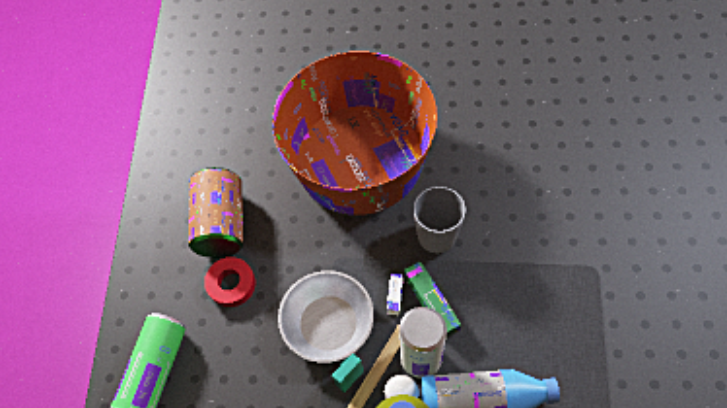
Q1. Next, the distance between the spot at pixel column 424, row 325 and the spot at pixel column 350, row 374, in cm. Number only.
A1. 13

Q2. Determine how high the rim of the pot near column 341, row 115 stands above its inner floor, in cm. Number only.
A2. 10

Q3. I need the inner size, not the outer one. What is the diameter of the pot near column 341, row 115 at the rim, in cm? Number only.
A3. 22

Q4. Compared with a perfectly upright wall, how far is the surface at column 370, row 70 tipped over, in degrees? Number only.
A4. 9

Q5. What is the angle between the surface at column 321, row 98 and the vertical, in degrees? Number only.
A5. 9

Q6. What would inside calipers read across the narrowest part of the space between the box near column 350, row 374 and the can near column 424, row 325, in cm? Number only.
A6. 5

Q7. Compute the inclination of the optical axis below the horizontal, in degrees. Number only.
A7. 62

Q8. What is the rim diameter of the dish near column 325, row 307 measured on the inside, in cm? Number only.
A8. 12

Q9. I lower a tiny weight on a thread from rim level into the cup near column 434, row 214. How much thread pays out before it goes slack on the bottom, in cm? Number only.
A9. 8

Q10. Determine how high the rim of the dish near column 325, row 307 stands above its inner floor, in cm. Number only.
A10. 3

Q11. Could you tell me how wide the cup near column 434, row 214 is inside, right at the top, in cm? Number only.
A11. 6

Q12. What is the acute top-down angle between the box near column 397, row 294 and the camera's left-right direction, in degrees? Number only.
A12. 83

